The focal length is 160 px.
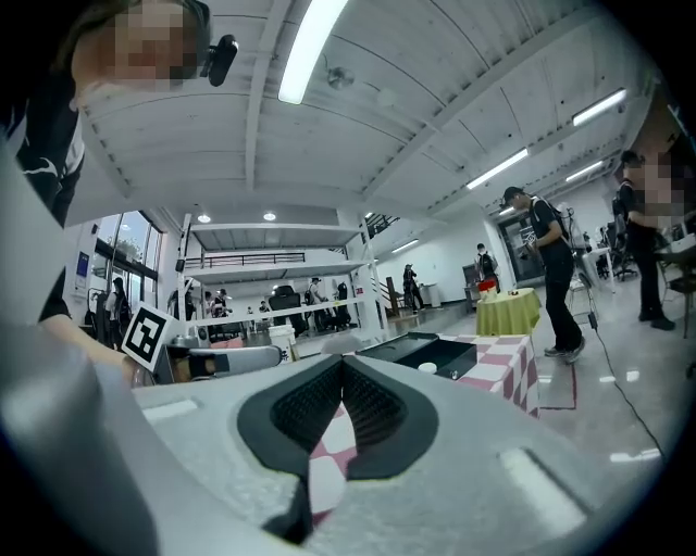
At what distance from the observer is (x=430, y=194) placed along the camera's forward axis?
317.8cm

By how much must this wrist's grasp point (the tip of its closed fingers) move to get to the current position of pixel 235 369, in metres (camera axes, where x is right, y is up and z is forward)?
(-0.111, -0.050, 0.035)

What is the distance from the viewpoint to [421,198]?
3286mm

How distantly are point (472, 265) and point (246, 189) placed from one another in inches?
198.18

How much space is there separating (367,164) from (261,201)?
167.5cm

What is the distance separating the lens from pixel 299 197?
7.640 ft

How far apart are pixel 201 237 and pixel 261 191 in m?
1.120

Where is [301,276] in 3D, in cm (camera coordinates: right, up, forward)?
(-57.0, -2.8, 208.9)

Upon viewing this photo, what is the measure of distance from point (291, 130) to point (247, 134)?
51.5 centimetres

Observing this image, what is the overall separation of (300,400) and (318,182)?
2.829 m

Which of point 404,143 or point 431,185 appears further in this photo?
point 431,185

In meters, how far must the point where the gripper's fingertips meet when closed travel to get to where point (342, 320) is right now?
3.101

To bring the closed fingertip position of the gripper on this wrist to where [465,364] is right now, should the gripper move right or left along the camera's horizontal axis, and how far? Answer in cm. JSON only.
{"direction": "right", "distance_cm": 30.9}

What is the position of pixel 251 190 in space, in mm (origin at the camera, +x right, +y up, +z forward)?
(-1309, 1169, 1965)

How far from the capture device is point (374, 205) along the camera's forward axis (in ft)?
9.823

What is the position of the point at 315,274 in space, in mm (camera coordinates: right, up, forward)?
(-383, 1, 2085)

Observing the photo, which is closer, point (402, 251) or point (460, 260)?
point (460, 260)

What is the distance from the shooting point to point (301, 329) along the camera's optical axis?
8.166 feet

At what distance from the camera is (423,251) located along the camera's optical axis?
4.667 m

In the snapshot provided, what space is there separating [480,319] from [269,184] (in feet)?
10.364

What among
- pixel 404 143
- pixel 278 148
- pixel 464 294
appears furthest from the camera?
pixel 464 294

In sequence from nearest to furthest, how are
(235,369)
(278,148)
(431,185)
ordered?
1. (235,369)
2. (278,148)
3. (431,185)

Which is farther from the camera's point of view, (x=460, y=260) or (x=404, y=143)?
(x=460, y=260)

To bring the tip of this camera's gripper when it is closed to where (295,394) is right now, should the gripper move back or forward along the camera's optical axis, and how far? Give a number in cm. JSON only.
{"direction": "back", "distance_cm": 3.9}

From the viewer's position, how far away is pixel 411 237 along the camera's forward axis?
15.244ft

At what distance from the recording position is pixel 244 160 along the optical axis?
1621mm

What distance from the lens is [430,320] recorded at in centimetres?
313.8
